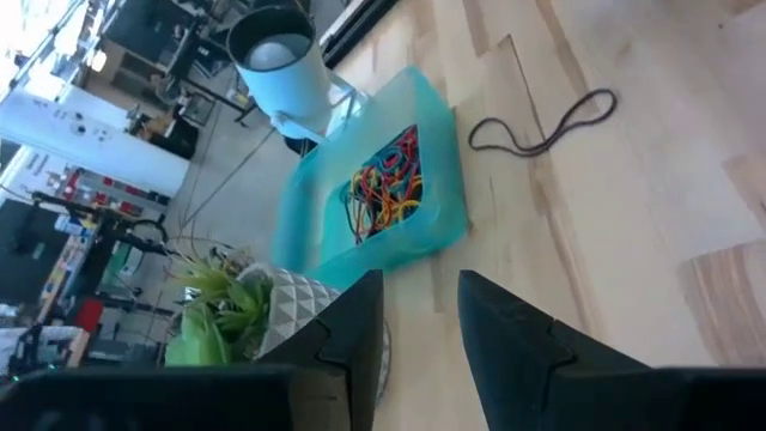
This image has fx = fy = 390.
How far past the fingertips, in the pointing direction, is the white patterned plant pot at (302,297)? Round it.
Around 18 centimetres to go.
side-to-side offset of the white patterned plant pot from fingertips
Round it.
8 centimetres to the left, roughly.
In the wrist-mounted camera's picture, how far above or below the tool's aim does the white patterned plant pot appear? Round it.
Nudge it 11 centimetres down.
